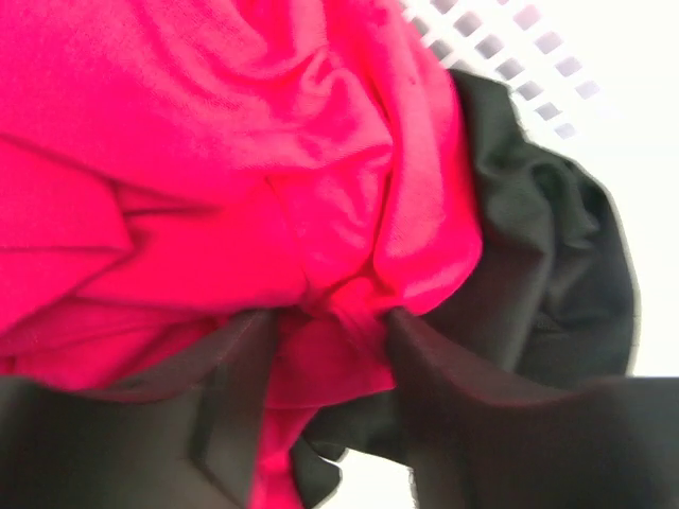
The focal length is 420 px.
farther from camera (pixel (x=462, y=152) vs pixel (x=459, y=357))	pixel (x=462, y=152)
pixel (x=367, y=415) depth	14.0 centimetres
3D dist pixel (x=462, y=152) to pixel (x=336, y=318)	6.7 centimetres
pixel (x=85, y=39) distance from pixel (x=523, y=206)	12.4 centimetres
